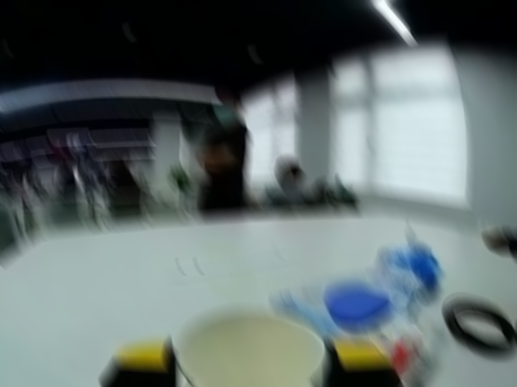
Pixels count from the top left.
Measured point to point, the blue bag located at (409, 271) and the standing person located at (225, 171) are 186 centimetres apart.
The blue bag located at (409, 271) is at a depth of 32 centimetres.
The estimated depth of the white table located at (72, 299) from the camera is 25 centimetres.
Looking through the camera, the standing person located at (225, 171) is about 207 centimetres away.
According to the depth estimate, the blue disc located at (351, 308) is 25 centimetres from the camera.
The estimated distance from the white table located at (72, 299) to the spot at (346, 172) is 296 centimetres.
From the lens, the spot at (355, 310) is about 25 centimetres away.
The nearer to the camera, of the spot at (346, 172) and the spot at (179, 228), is the spot at (179, 228).
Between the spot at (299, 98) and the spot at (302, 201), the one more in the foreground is the spot at (302, 201).
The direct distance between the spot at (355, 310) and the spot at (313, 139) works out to 326 centimetres.
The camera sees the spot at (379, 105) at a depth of 240 centimetres.
